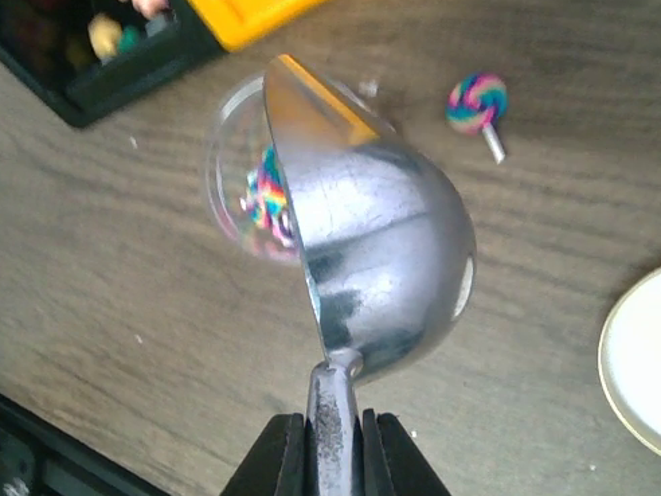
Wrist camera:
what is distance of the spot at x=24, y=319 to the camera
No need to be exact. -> Relative to the camera, the spot at x=24, y=319 sits at a depth of 394 mm.
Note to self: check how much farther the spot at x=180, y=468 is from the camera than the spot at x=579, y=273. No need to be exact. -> The offset in depth of the spot at x=180, y=468 relative to the spot at x=579, y=273 is 99 mm.
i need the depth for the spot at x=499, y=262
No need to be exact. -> The distance from the camera to the spot at x=499, y=262 is 246 mm.
